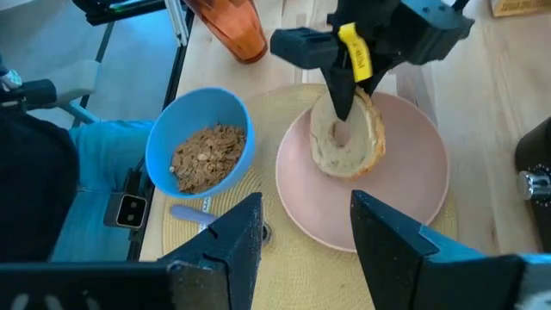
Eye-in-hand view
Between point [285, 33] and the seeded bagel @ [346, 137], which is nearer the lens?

Point [285, 33]

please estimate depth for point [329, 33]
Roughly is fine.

232 millimeters

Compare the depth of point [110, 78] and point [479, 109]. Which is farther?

Point [110, 78]

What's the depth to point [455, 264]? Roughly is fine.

52 millimeters

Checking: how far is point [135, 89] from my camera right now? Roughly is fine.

1745 millimeters

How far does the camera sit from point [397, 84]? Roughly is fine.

375 millimeters

